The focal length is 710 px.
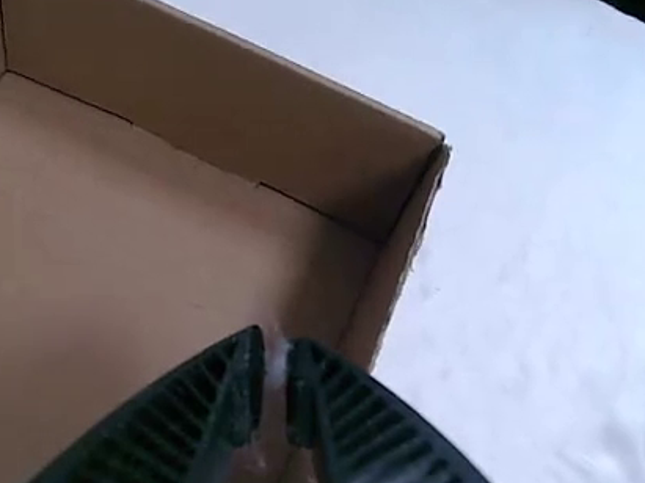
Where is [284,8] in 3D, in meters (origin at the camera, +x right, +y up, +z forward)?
(-0.019, 0.117, 0.362)

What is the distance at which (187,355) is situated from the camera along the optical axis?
0.710 feet

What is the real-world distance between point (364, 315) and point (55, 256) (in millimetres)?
102

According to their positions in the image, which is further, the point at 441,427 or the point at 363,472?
the point at 441,427

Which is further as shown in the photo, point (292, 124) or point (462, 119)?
point (462, 119)

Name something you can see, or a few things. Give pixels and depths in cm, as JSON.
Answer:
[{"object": "box floor", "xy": [27, 257], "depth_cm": 22.5}]

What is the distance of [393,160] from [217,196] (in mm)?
68

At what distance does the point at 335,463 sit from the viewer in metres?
0.101

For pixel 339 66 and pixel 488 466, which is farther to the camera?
pixel 339 66

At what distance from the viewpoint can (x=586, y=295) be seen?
28.0cm

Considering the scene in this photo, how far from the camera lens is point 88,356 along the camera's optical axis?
0.208m

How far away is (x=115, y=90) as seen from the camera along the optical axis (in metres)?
0.260

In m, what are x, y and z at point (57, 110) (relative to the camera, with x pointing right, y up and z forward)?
(-0.099, 0.049, 0.266)

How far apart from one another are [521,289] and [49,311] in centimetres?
17.1

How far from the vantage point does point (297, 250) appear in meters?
0.254

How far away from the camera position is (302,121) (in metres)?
0.237

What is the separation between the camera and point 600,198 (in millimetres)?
324

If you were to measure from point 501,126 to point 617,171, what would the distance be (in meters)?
0.059
